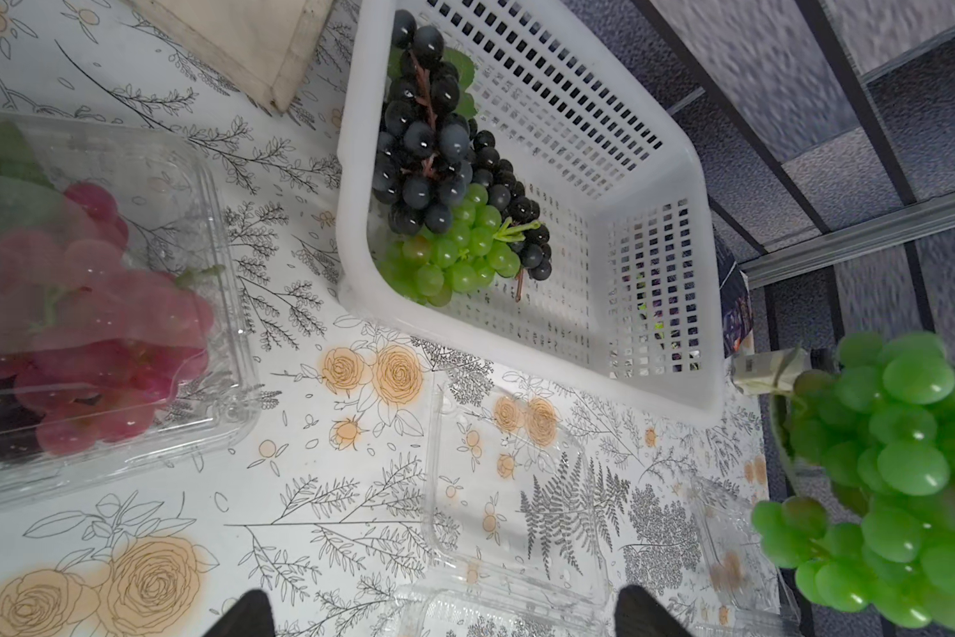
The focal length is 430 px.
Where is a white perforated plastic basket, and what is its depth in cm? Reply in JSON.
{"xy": [617, 327], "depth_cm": 42.6}
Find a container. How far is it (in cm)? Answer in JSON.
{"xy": [33, 354], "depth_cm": 14.2}
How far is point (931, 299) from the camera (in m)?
0.59
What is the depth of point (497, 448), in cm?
34.5
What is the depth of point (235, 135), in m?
0.27
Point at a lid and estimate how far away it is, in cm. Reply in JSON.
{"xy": [511, 522], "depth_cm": 34.0}
